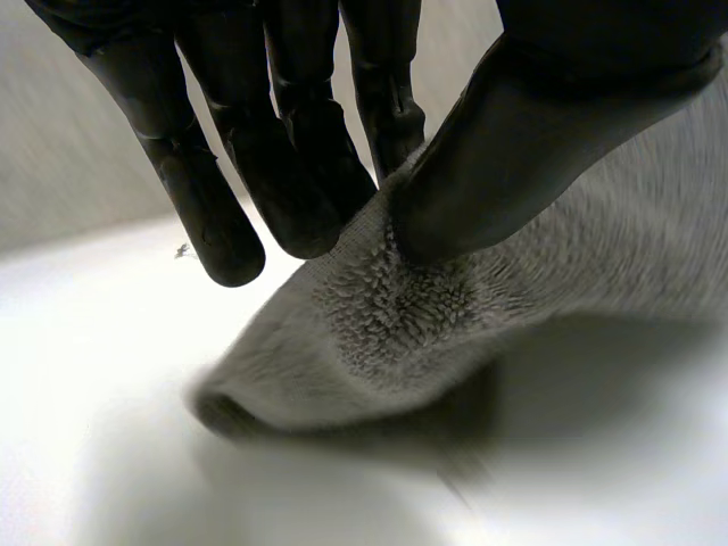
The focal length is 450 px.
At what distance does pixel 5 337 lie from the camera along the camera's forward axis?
35.0cm

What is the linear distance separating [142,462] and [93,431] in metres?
0.043

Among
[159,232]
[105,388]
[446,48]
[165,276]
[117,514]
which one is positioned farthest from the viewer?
[446,48]

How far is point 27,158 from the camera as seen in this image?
0.542m

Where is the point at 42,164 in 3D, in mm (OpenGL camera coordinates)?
(-402, 140, -552)

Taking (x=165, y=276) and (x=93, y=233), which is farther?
(x=93, y=233)

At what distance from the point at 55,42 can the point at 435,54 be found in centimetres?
60.6

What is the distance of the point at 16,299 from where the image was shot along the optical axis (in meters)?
0.411

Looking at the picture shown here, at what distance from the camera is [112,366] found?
31.5cm

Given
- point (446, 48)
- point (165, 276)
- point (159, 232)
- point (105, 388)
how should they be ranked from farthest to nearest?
point (446, 48) > point (159, 232) > point (165, 276) > point (105, 388)

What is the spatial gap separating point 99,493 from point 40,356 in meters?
0.144

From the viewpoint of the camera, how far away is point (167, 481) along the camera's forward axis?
0.241 meters

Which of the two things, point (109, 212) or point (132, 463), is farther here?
point (109, 212)

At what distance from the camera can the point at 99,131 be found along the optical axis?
0.576m

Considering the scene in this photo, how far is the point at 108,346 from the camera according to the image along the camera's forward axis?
13.16 inches

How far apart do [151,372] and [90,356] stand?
2.11 inches

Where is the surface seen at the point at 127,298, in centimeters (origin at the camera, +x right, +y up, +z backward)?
(-21.2, -2.0, -39.8)

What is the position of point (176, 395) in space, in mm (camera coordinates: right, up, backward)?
(-125, -79, -295)

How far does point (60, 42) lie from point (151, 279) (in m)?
0.340

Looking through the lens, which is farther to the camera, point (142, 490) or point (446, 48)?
point (446, 48)

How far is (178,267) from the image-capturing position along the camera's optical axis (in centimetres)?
45.0

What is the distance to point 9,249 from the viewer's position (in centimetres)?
55.6

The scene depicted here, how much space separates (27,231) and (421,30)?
2.304 ft
